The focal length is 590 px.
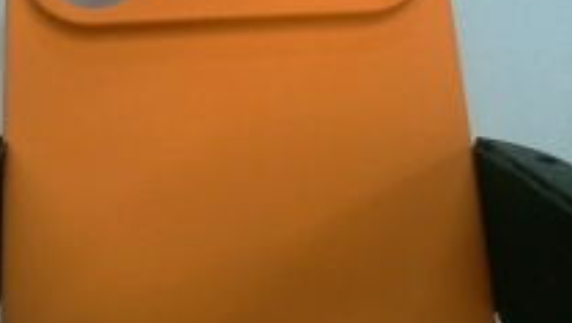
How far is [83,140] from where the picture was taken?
0.080m

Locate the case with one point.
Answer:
[236,149]

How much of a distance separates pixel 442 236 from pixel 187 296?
0.117ft

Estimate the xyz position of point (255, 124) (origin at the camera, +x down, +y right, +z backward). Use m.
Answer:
(-0.005, -0.004, -0.084)

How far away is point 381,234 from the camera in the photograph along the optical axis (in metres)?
0.085

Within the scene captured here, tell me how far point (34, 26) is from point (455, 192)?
65mm

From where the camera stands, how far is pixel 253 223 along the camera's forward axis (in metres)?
0.082

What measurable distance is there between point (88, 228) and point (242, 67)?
0.031 m

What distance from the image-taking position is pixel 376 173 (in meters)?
0.086

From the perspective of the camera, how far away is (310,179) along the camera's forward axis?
84 mm

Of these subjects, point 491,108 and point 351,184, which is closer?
point 351,184

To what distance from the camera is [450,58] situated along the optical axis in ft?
0.301

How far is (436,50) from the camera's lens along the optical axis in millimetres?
91

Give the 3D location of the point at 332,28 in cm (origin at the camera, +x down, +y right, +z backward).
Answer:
(-1.9, 0.6, -8.8)

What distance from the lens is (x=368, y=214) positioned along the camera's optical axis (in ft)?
0.279

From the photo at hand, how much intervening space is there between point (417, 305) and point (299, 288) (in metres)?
0.016

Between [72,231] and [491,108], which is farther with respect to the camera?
[491,108]
